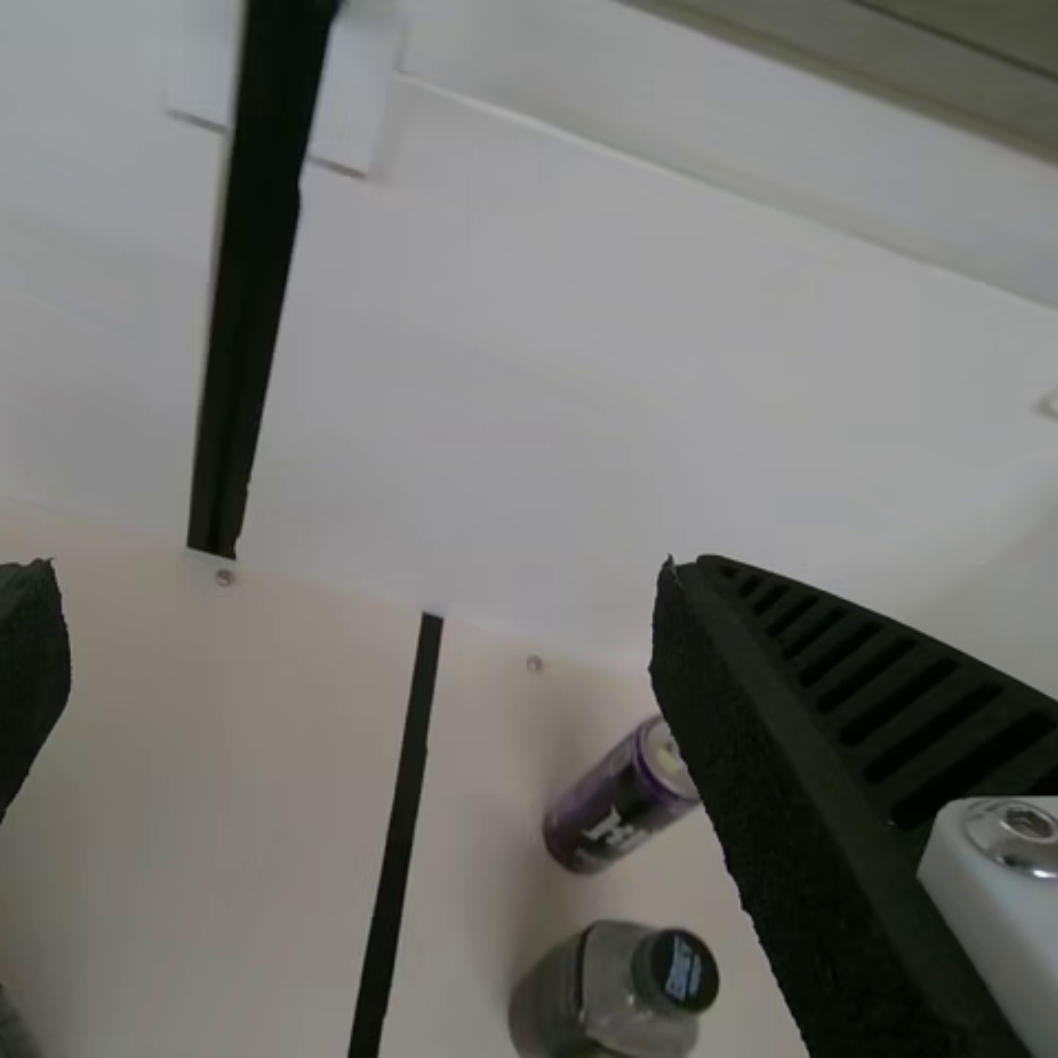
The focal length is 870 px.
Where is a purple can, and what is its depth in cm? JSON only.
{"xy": [616, 799], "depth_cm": 52.8}
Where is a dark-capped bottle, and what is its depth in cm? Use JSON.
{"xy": [611, 992], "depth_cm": 43.9}
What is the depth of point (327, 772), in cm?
60.3
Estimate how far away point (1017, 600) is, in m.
0.558
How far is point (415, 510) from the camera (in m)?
0.615
